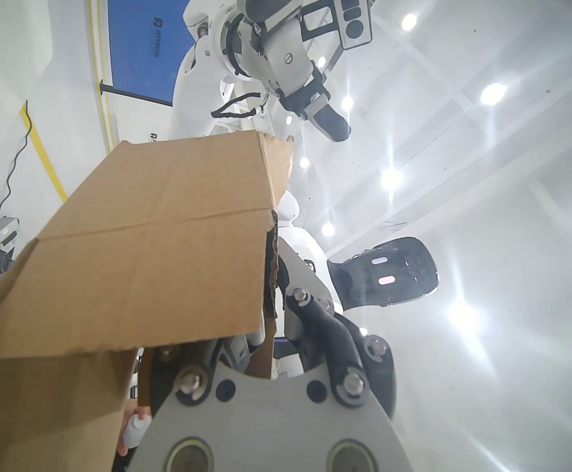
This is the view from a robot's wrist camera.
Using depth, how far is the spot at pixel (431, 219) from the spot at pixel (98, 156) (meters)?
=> 5.40m
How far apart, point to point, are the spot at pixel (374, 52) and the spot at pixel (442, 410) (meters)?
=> 6.60m
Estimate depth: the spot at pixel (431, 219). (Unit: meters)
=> 3.82m
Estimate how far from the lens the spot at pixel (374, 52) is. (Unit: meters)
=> 4.04m
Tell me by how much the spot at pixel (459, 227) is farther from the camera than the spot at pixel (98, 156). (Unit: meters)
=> 0.65m
